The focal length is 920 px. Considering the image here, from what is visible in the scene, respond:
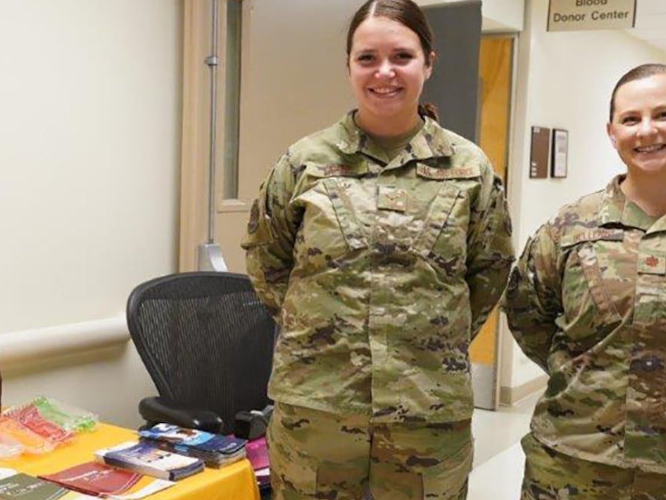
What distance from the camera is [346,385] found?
187cm

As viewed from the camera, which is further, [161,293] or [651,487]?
[161,293]

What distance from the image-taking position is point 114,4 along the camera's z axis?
2.79m

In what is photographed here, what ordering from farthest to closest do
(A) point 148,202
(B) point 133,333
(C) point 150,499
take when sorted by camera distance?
(A) point 148,202 > (B) point 133,333 > (C) point 150,499

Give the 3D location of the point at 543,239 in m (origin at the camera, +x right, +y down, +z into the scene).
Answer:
(0.45, -0.02, 2.03)

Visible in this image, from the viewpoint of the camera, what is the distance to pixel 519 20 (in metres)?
5.79

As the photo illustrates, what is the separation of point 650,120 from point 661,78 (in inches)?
3.5

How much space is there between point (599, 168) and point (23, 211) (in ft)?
19.4

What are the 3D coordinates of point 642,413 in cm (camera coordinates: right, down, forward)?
(61, 32, 186)

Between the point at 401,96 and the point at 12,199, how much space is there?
3.96ft

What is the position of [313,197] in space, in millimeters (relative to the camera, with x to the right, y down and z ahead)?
(-43, -110, 1953)

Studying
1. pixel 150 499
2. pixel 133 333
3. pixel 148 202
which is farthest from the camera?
pixel 148 202

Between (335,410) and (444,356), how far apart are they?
253 mm

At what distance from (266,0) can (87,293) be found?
1.29 m

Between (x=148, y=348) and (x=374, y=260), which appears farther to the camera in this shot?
(x=148, y=348)

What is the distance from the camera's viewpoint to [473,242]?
79.3 inches

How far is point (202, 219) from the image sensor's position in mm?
3107

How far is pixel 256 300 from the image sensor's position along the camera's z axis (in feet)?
9.46

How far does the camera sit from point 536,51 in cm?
599

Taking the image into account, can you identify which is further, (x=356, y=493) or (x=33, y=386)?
(x=33, y=386)

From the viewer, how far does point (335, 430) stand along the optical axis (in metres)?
1.88

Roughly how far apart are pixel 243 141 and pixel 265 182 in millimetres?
1275

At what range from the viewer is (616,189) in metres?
1.99
